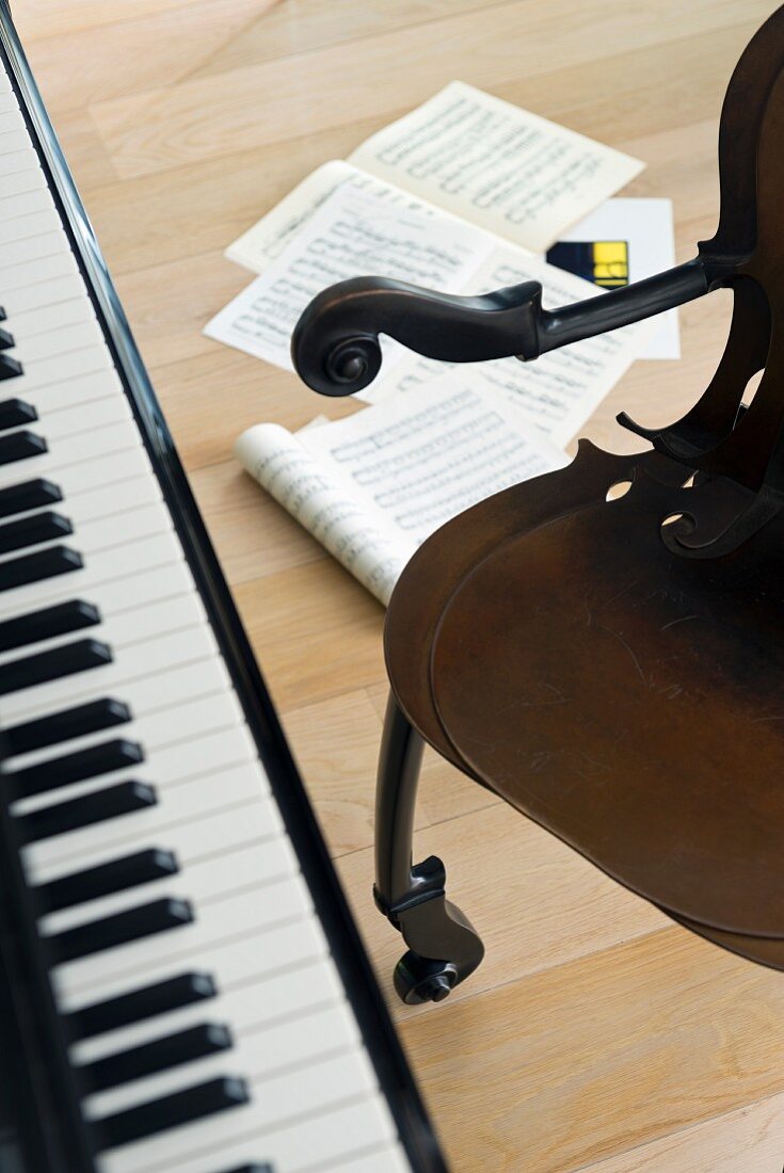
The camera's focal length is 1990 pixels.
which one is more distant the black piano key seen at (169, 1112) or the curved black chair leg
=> The curved black chair leg.
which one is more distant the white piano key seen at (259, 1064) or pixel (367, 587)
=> Pixel (367, 587).
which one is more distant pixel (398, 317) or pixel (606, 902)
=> Pixel (606, 902).
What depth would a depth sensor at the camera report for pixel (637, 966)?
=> 1.66 m.
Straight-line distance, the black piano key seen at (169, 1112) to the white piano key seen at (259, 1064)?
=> 0.05 m.
